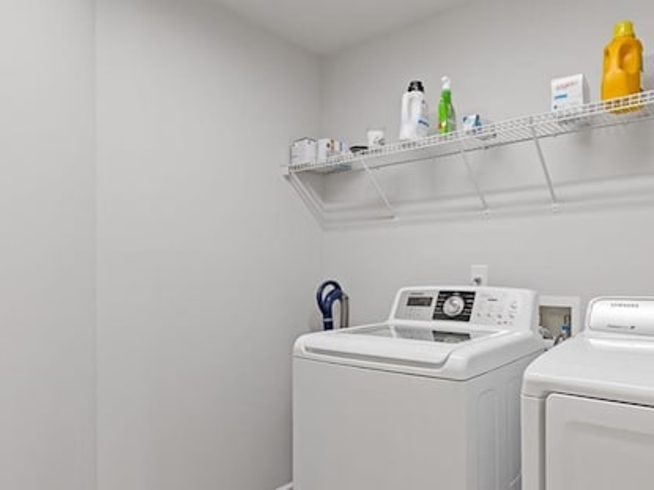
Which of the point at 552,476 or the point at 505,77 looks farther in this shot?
the point at 505,77

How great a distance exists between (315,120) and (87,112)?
52.2 inches

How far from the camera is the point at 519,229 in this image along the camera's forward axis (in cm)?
202

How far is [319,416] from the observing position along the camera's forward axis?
1.62 m

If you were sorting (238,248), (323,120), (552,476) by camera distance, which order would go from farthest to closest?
1. (323,120)
2. (238,248)
3. (552,476)

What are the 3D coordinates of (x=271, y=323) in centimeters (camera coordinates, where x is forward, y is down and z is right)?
(258, 42, -28)

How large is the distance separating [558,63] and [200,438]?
7.56 feet

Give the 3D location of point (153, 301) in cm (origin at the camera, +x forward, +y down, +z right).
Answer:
(212, 24, -72)

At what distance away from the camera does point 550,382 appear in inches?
39.1

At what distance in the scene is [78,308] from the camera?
1.85 meters

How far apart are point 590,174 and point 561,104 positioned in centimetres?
33

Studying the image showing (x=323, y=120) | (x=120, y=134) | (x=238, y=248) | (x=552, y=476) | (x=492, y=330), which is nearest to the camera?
(x=552, y=476)

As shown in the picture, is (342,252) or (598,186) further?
(342,252)

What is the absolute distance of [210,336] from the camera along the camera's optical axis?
7.57 ft

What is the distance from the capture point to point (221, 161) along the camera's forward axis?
7.86 ft

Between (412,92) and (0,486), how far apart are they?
2071 mm

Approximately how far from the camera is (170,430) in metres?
2.16

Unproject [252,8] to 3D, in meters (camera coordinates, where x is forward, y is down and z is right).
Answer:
(2.45, -1.17, -0.35)

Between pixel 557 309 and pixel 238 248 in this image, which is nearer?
pixel 557 309

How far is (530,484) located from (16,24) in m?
1.96

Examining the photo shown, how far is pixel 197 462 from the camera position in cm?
224

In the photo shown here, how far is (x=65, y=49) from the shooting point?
181 cm

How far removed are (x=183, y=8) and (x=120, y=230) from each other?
107 centimetres
